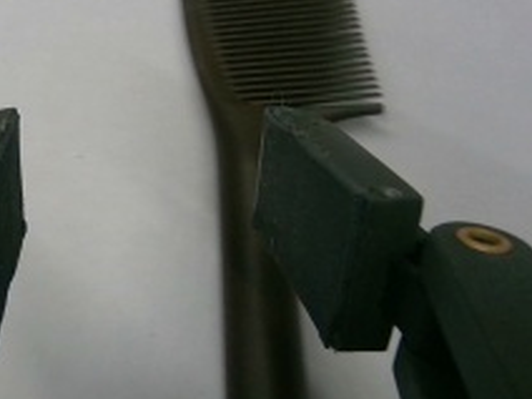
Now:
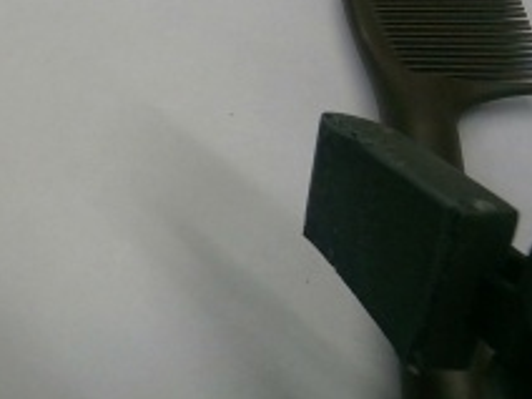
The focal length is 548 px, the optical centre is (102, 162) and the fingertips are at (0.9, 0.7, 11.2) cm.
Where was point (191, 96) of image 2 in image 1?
[43, 139]
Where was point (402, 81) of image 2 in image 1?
[234, 116]
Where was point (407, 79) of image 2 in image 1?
[239, 112]
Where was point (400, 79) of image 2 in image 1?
[232, 113]
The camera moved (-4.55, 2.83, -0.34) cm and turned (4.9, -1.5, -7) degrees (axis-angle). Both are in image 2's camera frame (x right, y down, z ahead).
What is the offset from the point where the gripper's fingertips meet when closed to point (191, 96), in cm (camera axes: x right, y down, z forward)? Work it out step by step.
Match in image 1: (43, 139)
Lens distortion: small
Corrected for the turn = (43, 139) rotated by (-4.9, 1.5, 7) degrees = (58, 180)
Disparity in x = 58 - 191 = -133 px
Pixels from centre = 58 - 102 = -44 px
Depth = (focal length * move right - pixels from centre * move ahead) / disparity = (548 * (-4.55) - (-44) * (-0.34)) / (-133) = (-2493.4 - 14.96) / (-133) = -2508.36 / (-133) = 18.9 cm
Right of the camera = (x - centre x) * depth / focal length = (191 - 102) * 18.9 / 548 = 3.1 cm
Down from the camera = (y - centre y) * depth / focal length = (96 - 162) * 18.9 / 548 = -2.3 cm
Offset = (right, down, depth) - fingertips = (3.1, -2.3, 18.9) - (0.9, 0.7, 11.2) = (2.2, -3.0, 7.7) cm
Would closing now pinch that exact spot? no
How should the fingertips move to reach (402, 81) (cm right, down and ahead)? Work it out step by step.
Match in image 1: (234, 116)
Lens distortion: small
Corrected for the turn = (234, 116) rotated by (-4.9, 1.5, 7) degrees = (251, 180)
Disparity in x = 251 - 402 = -151 px
Pixels from centre = 251 - 102 = 149 px
Depth = (focal length * move right - pixels from centre * move ahead) / disparity = (548 * (-4.55) - 149 * (-0.34)) / (-151) = (-2493.4 - (-50.66)) / (-151) = -2442.74 / (-151) = 16.2 cm
Right of the camera = (x - centre x) * depth / focal length = (402 - 102) * 16.2 / 548 = 8.9 cm
Down from the camera = (y - centre y) * depth / focal length = (81 - 162) * 16.2 / 548 = -2.4 cm
Offset = (right, down, depth) - fingertips = (8.9, -2.4, 16.2) - (0.9, 0.7, 11.2) = (8.0, -3.1, 5.0) cm
Would closing now pinch that exact spot? no
